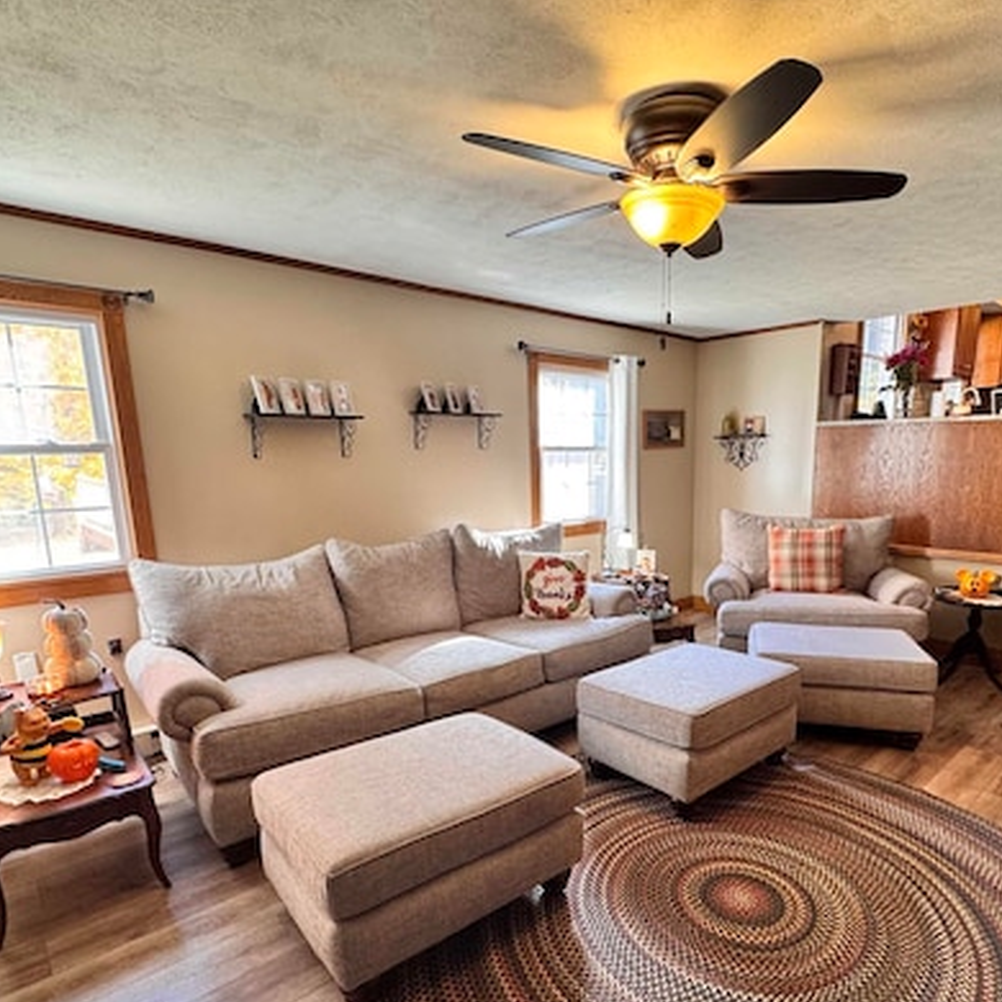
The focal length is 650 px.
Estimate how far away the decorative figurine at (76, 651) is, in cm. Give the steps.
Endpoints: (60, 603), (60, 689)
True size ≈ 29.8 cm
Size in pixels = 689 − 603 = 86 px
Distance = focal length × true size ÷ size in pixels = 650 × 29.8 ÷ 86 = 225.2 cm
